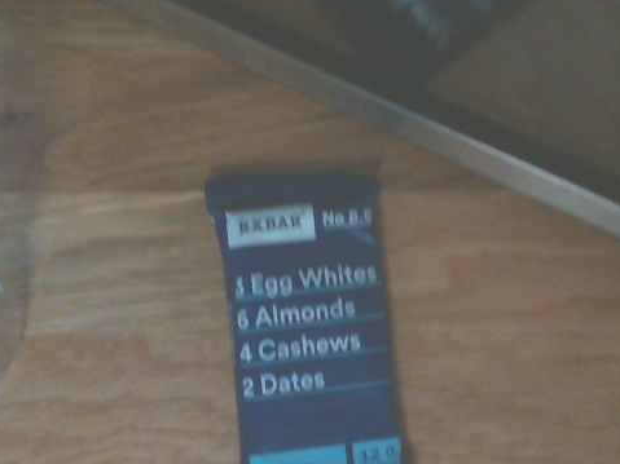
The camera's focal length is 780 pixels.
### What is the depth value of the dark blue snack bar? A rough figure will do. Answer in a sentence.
The distance from the camera to the dark blue snack bar comes out to 0.27 m.

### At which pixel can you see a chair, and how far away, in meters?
I'd need a view that shows the chair, and this one doesn't.

